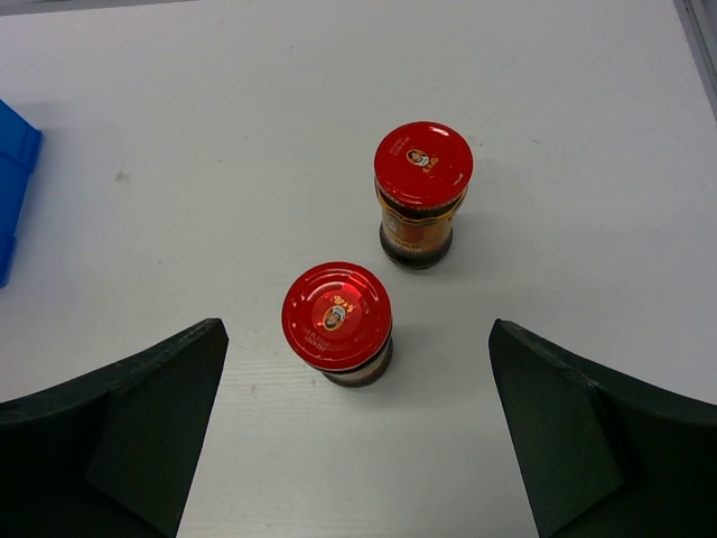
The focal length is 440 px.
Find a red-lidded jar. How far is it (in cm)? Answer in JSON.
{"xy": [337, 322], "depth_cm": 25.9}
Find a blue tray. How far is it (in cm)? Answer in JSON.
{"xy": [20, 140], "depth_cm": 46.4}
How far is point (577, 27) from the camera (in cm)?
49.0
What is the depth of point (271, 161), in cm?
45.9
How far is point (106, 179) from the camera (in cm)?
46.9
